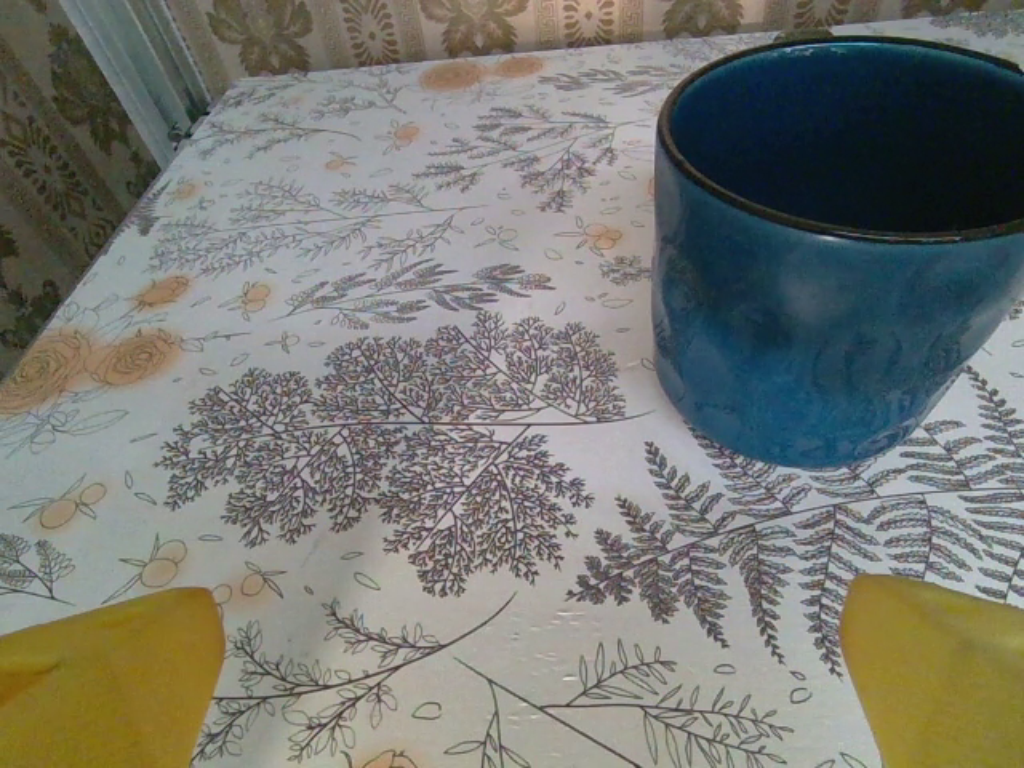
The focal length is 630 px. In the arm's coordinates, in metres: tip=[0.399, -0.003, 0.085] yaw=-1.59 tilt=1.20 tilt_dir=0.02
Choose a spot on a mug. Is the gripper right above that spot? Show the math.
Mug: pixel (840, 175)
Where the gripper would land: (558, 732)
Gap right in the image ~ 0.093 m
Gap up in the image ~ 0.128 m
Image right, in the arm's axes = (cos(yaw), sin(yaw)) = (cos(-1.59), sin(-1.59)) = (-0.019, -1.000)
Image up, in the arm's axes = (-sin(yaw), cos(yaw)) = (1.000, -0.019)
Move = gap right * image right + gap up * image up = 0.093 * (-0.019, -1.000) + 0.128 * (1.000, -0.019) = (0.126, -0.095) m
Goal = tip + move = (0.399, -0.003) + (0.126, -0.095) = (0.525, -0.098) m
Distance to move = sqrt(0.126**2 + (-0.095)**2) = 0.158 m
Lined up (within 0.02 m)? 0.158 >= 0.02, so no
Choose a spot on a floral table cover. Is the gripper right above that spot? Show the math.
Floral table cover: pixel (343, 392)
Where the gripper would land: (558, 732)
Gap right in the image ~ -0.070 m
Gap up in the image ~ 0.108 m
Image right, in the arm's axes = (cos(yaw), sin(yaw)) = (cos(-1.59), sin(-1.59)) = (-0.019, -1.000)
Image up, in the arm's axes = (-sin(yaw), cos(yaw)) = (1.000, -0.019)
Move = gap right * image right + gap up * image up = -0.070 * (-0.019, -1.000) + 0.108 * (1.000, -0.019) = (0.109, 0.068) m
Goal = tip + move = (0.399, -0.003) + (0.109, 0.068) = (0.508, 0.065) m
Distance to move = sqrt(0.109**2 + 0.068**2) = 0.128 m
Lined up (within 0.02 m)? 0.128 >= 0.02, so no
